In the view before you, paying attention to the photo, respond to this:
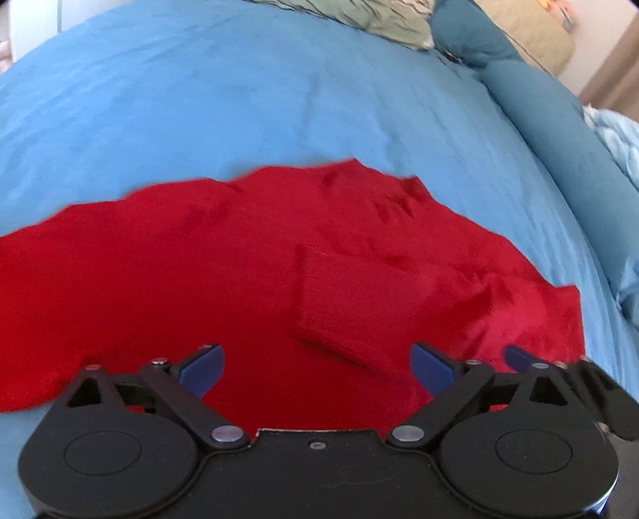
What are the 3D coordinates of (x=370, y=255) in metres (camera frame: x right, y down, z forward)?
(0.040, -0.003, 0.235)

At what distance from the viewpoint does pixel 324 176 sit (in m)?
0.267

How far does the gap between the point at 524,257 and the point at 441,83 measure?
550mm

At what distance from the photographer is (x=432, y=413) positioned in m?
0.065

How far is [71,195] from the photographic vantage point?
18.1 cm

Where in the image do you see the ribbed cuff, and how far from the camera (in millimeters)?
[342, 303], 204 millimeters

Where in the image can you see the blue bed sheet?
(239, 94)

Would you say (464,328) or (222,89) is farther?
(222,89)

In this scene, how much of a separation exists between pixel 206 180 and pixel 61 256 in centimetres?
12.9

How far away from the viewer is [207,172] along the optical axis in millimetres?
236

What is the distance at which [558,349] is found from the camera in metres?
0.258

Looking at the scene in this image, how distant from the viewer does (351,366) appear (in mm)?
184

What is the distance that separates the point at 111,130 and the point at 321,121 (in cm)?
23.3

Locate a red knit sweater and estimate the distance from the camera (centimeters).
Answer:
(166, 279), 17.5 centimeters

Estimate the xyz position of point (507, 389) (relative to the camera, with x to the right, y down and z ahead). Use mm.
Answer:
(61, 41, 78)

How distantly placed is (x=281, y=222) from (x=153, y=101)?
8.70 inches

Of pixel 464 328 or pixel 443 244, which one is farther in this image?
pixel 443 244

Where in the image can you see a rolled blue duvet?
(568, 127)

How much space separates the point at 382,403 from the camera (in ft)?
0.578

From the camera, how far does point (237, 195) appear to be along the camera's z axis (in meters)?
0.227

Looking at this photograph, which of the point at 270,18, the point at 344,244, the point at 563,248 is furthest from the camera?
the point at 270,18
